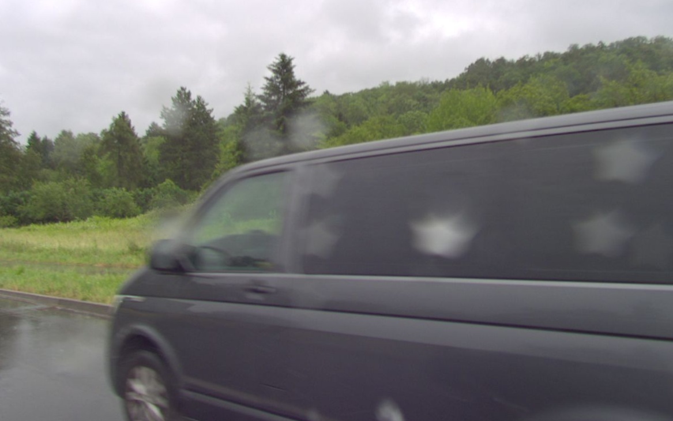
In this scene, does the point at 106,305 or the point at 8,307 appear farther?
the point at 8,307

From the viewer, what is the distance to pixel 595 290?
6.69ft

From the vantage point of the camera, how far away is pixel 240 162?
60691 millimetres

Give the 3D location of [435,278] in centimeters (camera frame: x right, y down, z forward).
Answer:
(187, 127, 1101)

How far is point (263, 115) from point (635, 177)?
36.4m

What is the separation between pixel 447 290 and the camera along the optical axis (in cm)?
1099

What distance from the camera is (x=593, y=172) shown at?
50.7 metres

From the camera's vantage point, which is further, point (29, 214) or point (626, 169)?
point (29, 214)

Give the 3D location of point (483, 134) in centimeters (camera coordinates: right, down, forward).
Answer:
(1374, -689, 5469)

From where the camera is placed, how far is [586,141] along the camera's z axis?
5516 centimetres

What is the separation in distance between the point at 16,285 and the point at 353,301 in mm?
9332

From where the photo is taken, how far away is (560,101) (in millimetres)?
55885

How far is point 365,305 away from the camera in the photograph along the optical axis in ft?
25.4

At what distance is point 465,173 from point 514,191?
5066 mm

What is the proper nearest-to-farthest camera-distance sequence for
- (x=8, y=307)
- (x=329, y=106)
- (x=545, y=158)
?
(x=329, y=106) → (x=8, y=307) → (x=545, y=158)

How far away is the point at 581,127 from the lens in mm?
56160

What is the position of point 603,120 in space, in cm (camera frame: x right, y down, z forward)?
(2978, -980, 6591)

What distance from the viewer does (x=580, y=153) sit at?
172 ft

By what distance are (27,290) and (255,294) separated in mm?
6128

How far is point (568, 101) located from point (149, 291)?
52431 millimetres

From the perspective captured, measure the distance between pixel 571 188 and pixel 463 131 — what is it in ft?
44.0

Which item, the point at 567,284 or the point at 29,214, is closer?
the point at 567,284

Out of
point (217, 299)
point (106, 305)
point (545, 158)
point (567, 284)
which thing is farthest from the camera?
point (545, 158)
